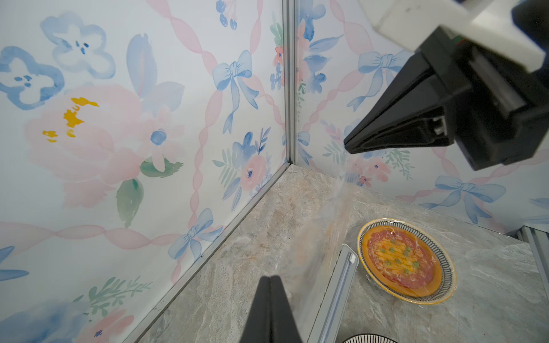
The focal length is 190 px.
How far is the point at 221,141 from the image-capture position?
51.8cm

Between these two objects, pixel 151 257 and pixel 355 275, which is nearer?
pixel 151 257

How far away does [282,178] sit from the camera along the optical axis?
76.6 centimetres

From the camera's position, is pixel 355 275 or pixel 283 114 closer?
pixel 355 275

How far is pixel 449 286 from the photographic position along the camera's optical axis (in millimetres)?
414

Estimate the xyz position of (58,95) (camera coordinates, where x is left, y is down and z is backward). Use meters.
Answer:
(0.278, -0.097, -0.251)

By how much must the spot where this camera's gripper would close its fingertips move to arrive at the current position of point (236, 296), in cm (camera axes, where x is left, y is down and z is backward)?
(8.2, 22.3, -36.3)

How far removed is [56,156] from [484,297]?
83.2cm

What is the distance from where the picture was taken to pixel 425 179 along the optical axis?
2.027ft

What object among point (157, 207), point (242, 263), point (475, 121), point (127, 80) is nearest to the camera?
point (475, 121)

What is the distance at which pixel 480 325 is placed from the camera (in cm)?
38.6

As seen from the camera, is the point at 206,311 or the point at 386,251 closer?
the point at 206,311

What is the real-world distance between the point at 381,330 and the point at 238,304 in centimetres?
30.7

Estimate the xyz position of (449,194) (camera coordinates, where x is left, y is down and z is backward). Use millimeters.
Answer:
(-562, 59, -601)

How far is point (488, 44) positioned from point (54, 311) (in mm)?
564

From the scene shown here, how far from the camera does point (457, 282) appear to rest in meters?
0.45

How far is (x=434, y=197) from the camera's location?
0.63 m

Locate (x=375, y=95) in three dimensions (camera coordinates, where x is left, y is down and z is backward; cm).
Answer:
(-31.7, -22.1, -57.7)

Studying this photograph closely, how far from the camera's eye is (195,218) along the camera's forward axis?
0.51 m

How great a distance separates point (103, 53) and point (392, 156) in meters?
0.75

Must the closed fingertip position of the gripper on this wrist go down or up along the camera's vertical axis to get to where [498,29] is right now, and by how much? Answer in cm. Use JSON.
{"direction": "up", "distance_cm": 11.0}

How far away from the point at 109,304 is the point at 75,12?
45.9cm

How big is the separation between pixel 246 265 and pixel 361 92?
586 mm

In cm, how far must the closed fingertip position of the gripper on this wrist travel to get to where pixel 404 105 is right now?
14.7

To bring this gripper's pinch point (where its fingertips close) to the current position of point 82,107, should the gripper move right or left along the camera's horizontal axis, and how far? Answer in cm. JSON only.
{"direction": "left", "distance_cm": 26.8}

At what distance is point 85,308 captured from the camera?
34.4 centimetres

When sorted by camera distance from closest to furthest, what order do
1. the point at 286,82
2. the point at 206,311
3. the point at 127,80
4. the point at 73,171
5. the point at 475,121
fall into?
the point at 475,121 → the point at 73,171 → the point at 127,80 → the point at 206,311 → the point at 286,82
